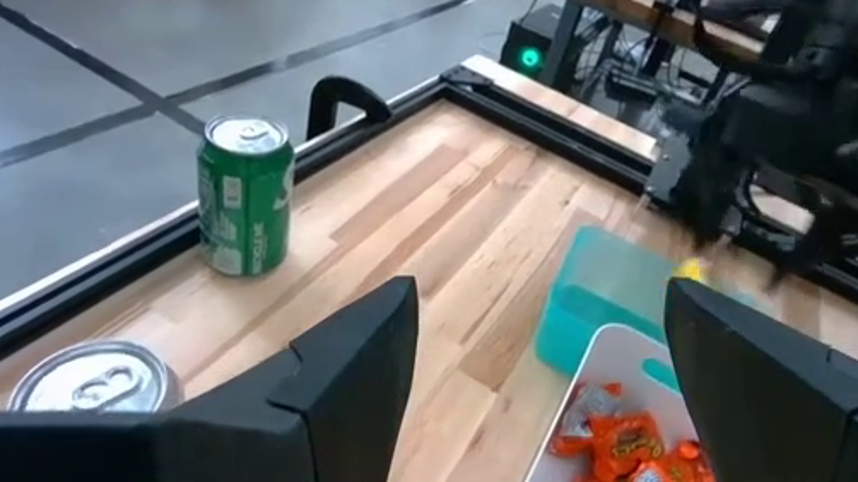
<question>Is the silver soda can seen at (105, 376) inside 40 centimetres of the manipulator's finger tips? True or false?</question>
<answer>True</answer>
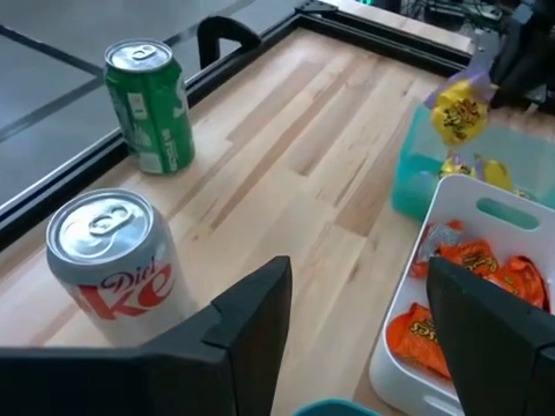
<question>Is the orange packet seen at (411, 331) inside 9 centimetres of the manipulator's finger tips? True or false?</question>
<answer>False</answer>
